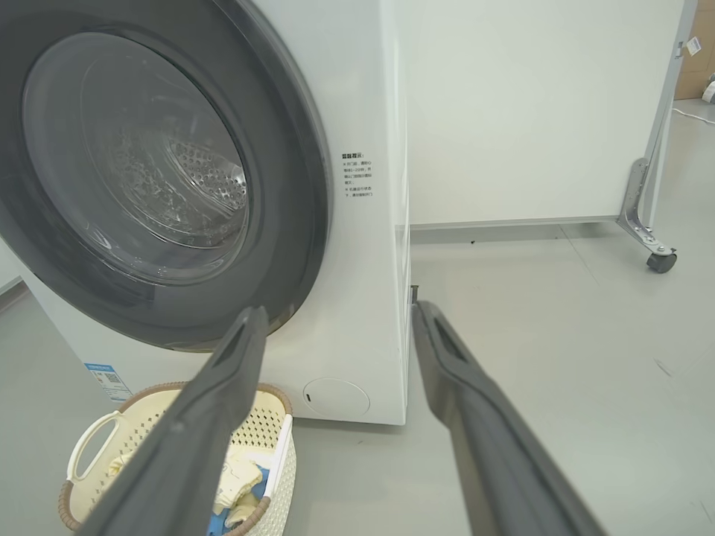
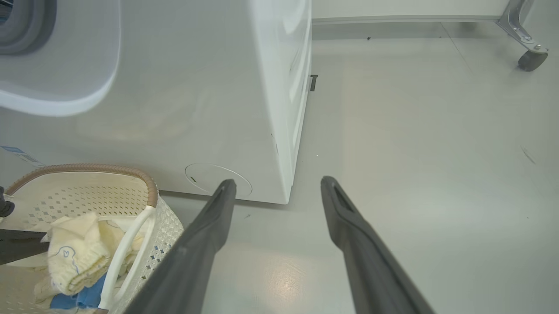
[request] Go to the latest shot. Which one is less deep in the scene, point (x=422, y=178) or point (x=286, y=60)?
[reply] Point (x=286, y=60)
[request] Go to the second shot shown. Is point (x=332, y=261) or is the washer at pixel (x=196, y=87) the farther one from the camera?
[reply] Point (x=332, y=261)
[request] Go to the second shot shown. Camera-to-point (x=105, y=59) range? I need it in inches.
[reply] 8.0 inches
